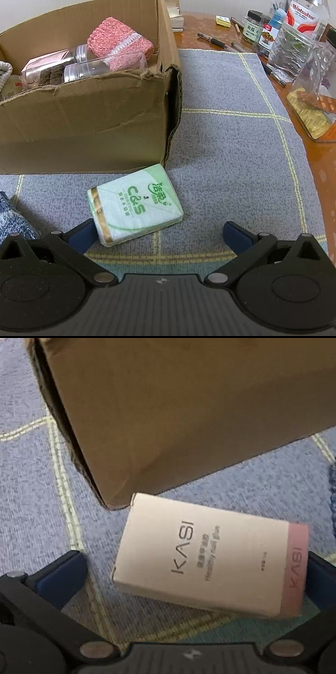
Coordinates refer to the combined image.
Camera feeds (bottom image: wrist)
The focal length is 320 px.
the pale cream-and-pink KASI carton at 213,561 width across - 1.7in
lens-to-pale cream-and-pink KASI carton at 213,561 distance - 4.9in
